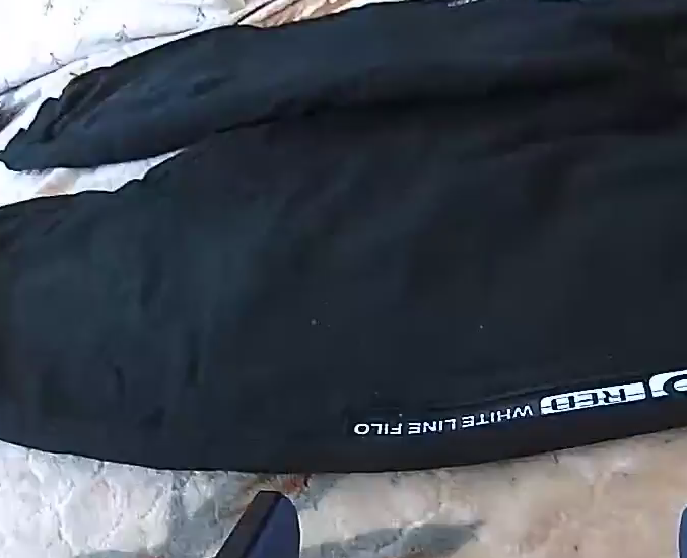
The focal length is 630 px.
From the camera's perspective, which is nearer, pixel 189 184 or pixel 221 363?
pixel 221 363

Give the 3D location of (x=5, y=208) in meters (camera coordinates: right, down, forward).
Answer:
(-0.223, -0.049, 0.362)

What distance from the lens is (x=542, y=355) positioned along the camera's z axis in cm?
18.6

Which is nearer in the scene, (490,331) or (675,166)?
(490,331)

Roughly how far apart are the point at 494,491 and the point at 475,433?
0.018m

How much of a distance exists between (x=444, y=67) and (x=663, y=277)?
0.148 metres

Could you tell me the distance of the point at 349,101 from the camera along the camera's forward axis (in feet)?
0.985

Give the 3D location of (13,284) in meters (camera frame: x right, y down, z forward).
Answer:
(-0.189, -0.001, 0.318)

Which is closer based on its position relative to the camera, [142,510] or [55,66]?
[142,510]

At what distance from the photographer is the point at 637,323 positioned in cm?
18.3

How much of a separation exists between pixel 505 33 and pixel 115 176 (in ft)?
0.805

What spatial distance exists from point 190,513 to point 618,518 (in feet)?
0.445

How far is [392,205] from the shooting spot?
0.262 meters

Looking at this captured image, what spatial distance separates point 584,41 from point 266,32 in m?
0.253

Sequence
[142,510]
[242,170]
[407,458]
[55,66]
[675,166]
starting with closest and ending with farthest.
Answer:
[407,458]
[142,510]
[675,166]
[242,170]
[55,66]

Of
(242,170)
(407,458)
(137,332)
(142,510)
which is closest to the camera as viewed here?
(407,458)

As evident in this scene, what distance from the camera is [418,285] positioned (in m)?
0.227

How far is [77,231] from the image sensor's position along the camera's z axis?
1.084ft

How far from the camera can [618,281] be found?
0.199 meters

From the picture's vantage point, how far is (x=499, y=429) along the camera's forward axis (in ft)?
0.557

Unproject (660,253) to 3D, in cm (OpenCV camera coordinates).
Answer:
(11.1, -1.1, 20.1)

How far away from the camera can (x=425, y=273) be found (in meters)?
0.229

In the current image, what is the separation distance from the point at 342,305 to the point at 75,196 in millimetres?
214
